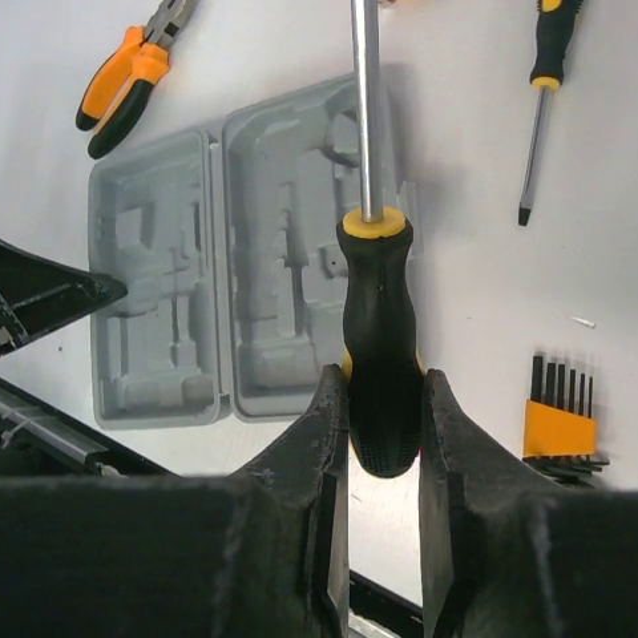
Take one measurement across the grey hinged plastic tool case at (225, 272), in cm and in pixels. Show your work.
True span ≈ 19.8 cm
Edge pixels: (219, 121), (231, 409)
Span in the image = √((231 - 219)² + (409 - 121)²) = 288 px
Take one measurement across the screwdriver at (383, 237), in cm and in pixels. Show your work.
True span ≈ 1.7 cm
Edge pixels: (339, 241), (412, 236)
Span in the image = √((412 - 339)² + (241 - 236)²) = 73 px
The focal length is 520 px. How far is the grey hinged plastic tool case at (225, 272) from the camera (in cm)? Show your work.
Distance from the camera = focal length · true span / span in the image = 520 · 19.8 / 288 = 35.8 cm
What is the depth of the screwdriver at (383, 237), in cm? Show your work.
Distance from the camera = focal length · true span / span in the image = 520 · 1.7 / 73 = 12.1 cm
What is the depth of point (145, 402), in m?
0.370
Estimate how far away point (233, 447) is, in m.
0.356
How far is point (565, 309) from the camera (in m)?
0.266
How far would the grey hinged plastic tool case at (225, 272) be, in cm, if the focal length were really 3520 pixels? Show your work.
Distance from the camera = focal length · true span / span in the image = 3520 · 19.8 / 288 = 242.0 cm
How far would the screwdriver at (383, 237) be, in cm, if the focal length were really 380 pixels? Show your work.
Distance from the camera = focal length · true span / span in the image = 380 · 1.7 / 73 = 8.8 cm
